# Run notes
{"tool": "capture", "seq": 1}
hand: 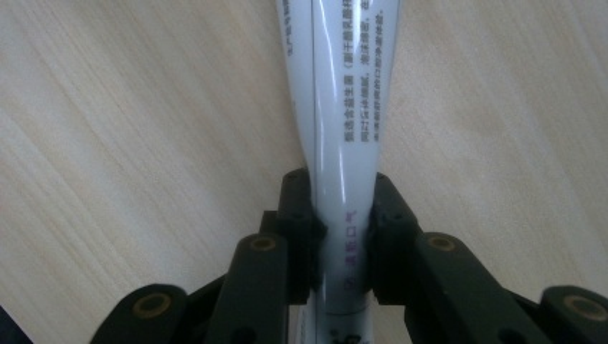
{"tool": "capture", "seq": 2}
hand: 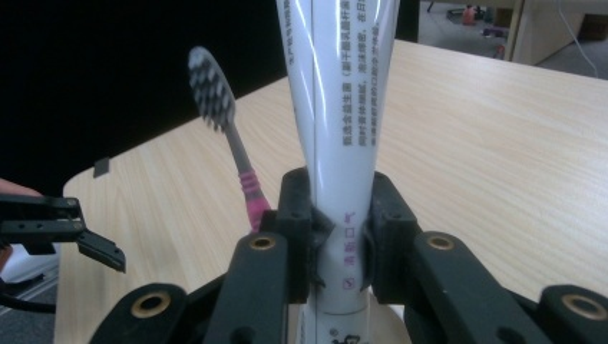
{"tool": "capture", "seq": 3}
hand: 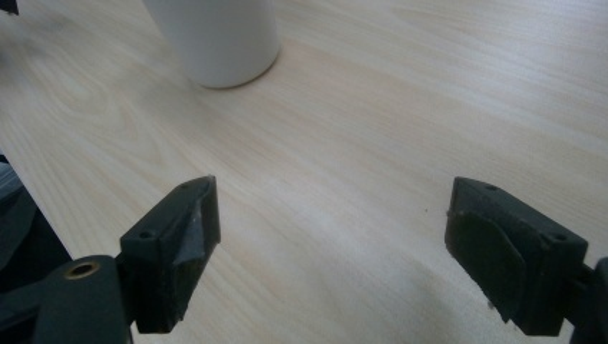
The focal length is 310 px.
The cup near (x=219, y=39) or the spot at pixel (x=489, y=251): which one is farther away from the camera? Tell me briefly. Probably the cup near (x=219, y=39).
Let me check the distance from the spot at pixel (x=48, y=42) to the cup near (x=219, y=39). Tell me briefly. Just about 8.9 inches.
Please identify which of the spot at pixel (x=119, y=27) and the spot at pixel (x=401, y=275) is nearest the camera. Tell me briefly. Should be the spot at pixel (x=401, y=275).
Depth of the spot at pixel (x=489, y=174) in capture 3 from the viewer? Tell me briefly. The camera is 5.7 inches from the spot at pixel (x=489, y=174) in capture 3.
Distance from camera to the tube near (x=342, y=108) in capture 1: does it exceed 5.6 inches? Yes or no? no
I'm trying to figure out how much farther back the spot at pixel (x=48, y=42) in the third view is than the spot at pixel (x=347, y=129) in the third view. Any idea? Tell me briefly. 4.7 inches, approximately.
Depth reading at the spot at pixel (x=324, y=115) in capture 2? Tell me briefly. Somewhere near 2.9 inches.
